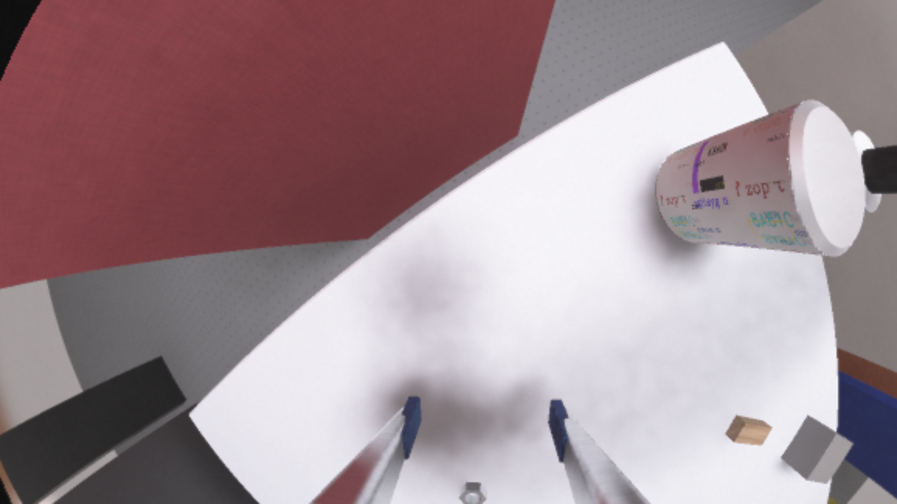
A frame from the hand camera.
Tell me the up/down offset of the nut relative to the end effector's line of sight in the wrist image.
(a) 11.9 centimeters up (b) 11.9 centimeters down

(b)

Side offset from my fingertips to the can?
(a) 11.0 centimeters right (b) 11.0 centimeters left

(a)

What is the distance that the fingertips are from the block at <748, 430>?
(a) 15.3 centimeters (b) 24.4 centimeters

(b)

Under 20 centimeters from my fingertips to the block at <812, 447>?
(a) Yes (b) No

(b)

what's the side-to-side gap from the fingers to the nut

1.1 centimeters left

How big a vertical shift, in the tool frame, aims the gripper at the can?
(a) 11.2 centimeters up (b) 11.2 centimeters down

(a)

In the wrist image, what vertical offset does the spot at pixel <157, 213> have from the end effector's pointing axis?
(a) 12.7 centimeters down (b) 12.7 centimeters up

(b)

